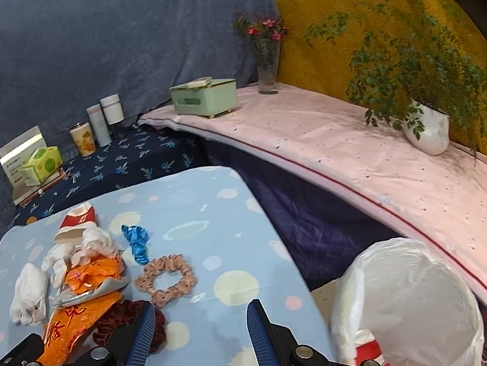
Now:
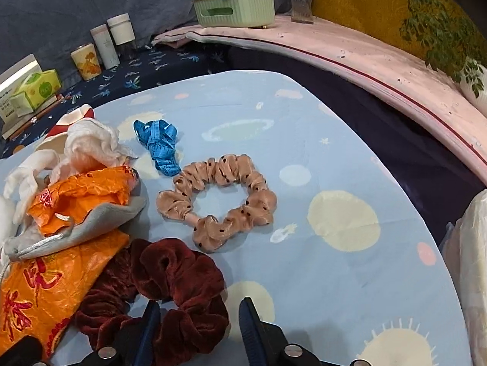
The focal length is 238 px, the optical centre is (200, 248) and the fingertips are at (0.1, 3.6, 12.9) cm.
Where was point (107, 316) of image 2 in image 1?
[109, 333]
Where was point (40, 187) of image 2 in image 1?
[67, 267]
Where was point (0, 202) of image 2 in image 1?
[35, 270]
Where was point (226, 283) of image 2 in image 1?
[167, 322]
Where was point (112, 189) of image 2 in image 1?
[111, 272]
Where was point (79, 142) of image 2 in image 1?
[90, 244]
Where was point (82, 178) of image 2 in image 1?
[95, 266]
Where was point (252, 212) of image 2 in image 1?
[178, 288]
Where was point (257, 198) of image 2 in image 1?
[184, 280]
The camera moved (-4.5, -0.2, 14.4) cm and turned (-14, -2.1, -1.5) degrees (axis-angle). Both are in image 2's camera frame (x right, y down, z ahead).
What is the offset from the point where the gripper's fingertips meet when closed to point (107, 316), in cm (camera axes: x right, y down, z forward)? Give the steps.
In image 1: (109, 333)
Lens distortion: too large to triangulate
Estimated depth: about 11.8 cm
Right of the camera: about -5.0 cm
Down from the camera: about 3.7 cm
Offset = (right, down, depth) - fingertips = (-5.0, 3.7, 11.8) - (0.1, 3.6, 12.9) = (-5.1, 0.1, -1.1) cm
Between the fingers? no
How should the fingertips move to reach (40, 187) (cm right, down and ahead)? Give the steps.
In image 1: (67, 267)
Lens distortion: too large to triangulate
Estimated depth: about 15.3 cm
Right of the camera: about -12.8 cm
Down from the camera: about -4.9 cm
Offset = (right, down, depth) - fingertips = (-12.8, -4.9, 15.3) - (0.1, 3.6, 12.9) = (-12.9, -8.5, 2.4) cm
Between the fingers? no
